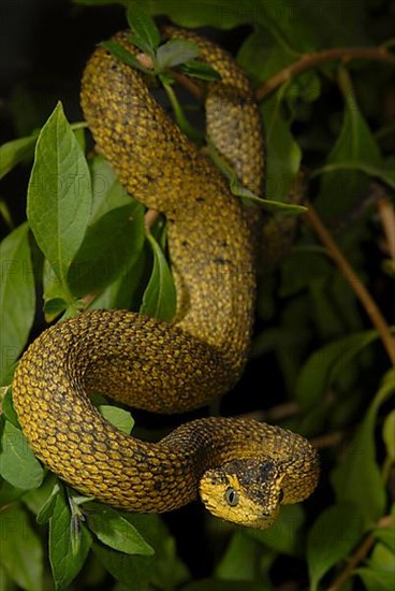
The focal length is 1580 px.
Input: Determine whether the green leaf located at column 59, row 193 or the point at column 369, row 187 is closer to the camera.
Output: green leaf located at column 59, row 193
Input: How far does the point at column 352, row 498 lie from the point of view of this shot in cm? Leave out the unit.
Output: 81.9
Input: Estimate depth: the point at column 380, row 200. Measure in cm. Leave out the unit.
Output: 87.0
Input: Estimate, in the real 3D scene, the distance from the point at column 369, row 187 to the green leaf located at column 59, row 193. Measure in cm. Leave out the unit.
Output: 28.9
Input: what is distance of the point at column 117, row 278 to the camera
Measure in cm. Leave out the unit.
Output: 67.8
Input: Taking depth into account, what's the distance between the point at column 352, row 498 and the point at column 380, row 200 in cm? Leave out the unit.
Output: 16.7
